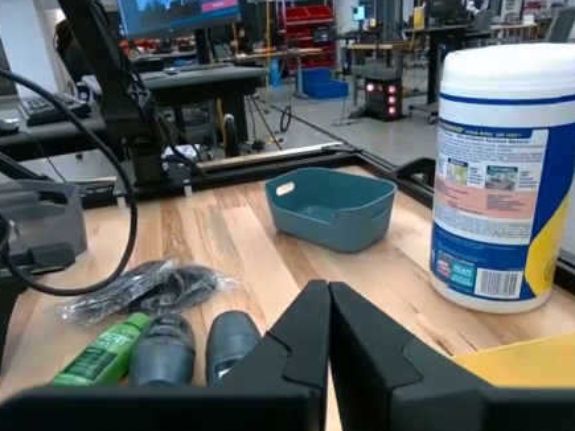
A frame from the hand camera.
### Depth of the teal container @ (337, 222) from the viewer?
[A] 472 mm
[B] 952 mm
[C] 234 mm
A

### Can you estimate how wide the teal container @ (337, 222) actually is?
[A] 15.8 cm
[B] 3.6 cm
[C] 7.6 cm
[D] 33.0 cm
A

